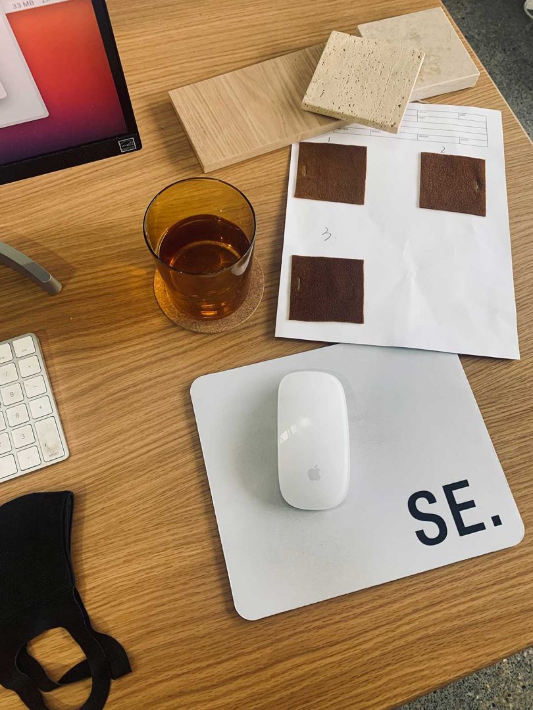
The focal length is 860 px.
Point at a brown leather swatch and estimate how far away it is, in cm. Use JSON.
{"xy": [326, 290], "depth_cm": 74.8}
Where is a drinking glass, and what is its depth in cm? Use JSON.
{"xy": [203, 244], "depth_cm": 73.1}
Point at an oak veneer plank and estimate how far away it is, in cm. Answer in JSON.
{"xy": [250, 110], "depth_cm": 79.5}
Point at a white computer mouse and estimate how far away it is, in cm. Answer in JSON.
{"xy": [312, 441], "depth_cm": 67.3}
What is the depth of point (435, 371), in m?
0.73
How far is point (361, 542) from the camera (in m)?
0.67
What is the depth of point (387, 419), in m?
0.71
